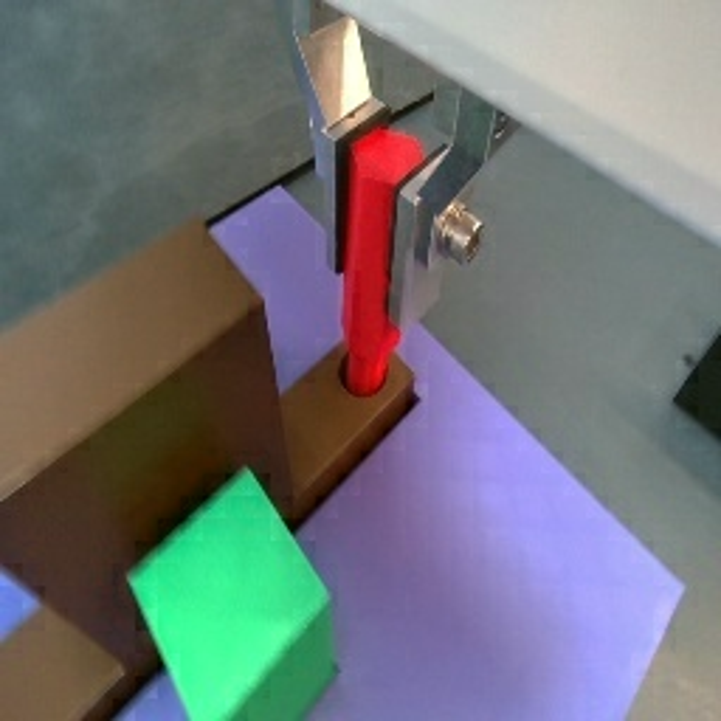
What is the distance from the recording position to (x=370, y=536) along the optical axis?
0.15 metres

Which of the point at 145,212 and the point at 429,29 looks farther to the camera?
the point at 145,212

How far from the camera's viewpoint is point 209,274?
0.321 ft

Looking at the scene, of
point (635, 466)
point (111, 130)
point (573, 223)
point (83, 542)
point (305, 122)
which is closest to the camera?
point (83, 542)

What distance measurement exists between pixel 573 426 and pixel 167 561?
0.713 feet

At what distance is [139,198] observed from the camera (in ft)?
0.96

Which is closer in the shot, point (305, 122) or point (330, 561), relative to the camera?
point (330, 561)

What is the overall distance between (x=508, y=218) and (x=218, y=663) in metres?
0.31

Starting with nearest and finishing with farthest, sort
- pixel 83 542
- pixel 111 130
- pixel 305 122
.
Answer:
1. pixel 83 542
2. pixel 111 130
3. pixel 305 122

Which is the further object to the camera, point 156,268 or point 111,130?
point 111,130

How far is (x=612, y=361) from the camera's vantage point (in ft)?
0.86

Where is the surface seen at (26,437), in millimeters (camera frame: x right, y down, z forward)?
(-58, 10, 78)

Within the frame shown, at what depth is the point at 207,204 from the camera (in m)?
0.32

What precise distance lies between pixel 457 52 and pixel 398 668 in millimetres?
124

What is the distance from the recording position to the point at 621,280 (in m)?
0.30

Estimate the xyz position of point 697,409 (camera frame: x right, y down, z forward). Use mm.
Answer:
(189, 19, 239)

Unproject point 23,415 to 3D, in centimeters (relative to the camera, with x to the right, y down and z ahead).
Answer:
(-6.0, 0.7, 8.0)

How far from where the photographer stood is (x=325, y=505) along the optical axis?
0.16 meters

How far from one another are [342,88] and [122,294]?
80 mm

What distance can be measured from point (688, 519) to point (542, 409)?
0.252 ft

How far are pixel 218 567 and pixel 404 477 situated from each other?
0.268 ft

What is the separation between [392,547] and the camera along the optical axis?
15.1 centimetres

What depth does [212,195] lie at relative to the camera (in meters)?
0.32
